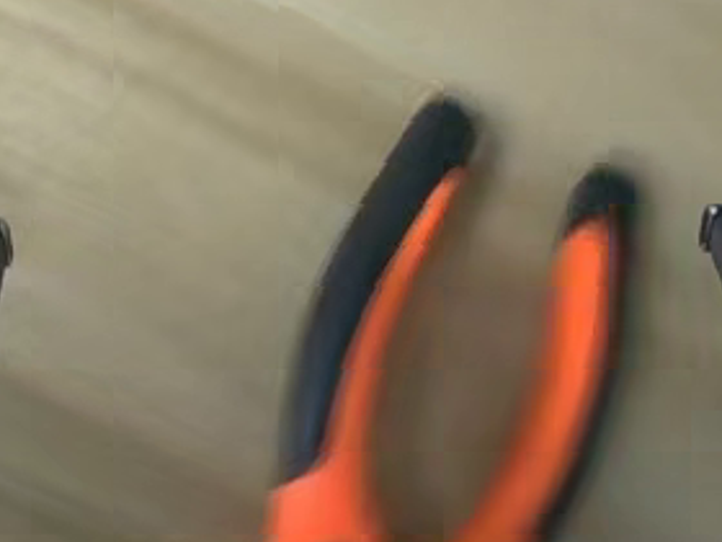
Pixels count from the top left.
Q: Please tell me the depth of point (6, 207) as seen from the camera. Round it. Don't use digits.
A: eighteen centimetres
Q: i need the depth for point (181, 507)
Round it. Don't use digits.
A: seventeen centimetres
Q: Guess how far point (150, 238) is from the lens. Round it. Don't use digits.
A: eighteen centimetres
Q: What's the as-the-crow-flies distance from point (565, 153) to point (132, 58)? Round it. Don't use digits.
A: nine centimetres
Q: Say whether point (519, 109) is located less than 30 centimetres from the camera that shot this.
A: yes
